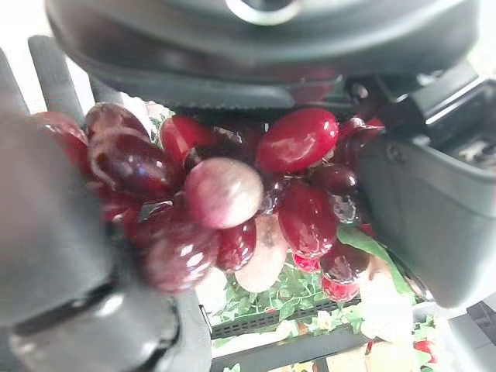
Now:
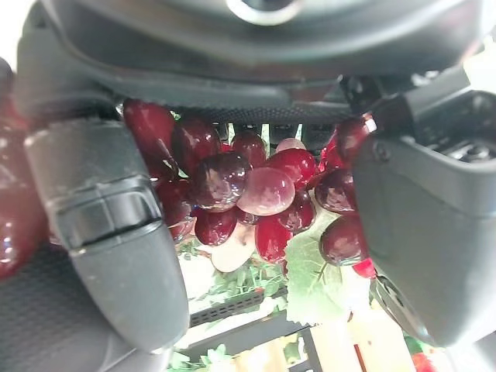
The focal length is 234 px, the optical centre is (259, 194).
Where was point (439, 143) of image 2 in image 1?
moved
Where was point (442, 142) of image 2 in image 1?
moved
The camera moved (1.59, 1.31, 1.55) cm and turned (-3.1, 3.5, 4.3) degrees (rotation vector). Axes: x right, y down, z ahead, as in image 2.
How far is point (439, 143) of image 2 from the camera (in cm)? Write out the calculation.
Same point in image 1: it moved, so can't triangulate
Depth ≈ 5.2 cm
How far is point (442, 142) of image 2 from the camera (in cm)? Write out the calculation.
Same point in image 1: it moved, so can't triangulate
Depth ≈ 5.2 cm
